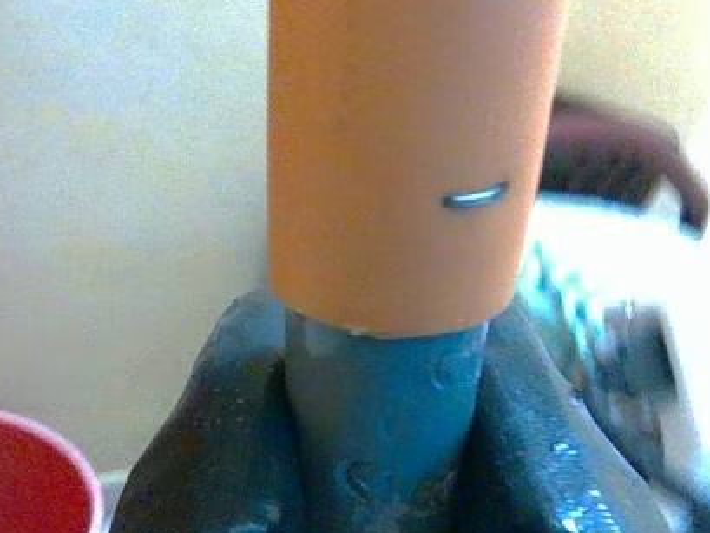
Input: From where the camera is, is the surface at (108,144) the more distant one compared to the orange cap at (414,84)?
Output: yes
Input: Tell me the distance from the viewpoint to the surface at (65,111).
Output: 0.683m
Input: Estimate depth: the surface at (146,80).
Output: 0.720m
